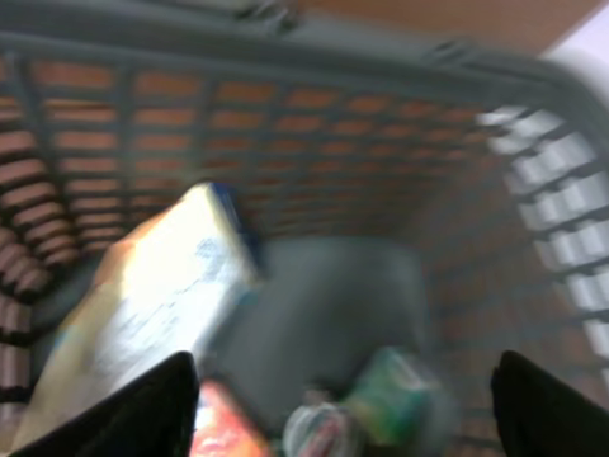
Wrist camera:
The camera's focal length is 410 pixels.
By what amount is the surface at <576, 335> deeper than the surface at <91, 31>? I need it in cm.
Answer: 13.1
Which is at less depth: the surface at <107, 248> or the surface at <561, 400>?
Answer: surface at <561, 400>
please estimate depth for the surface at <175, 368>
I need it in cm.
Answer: 9.5
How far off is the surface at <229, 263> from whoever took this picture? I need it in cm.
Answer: 31.7
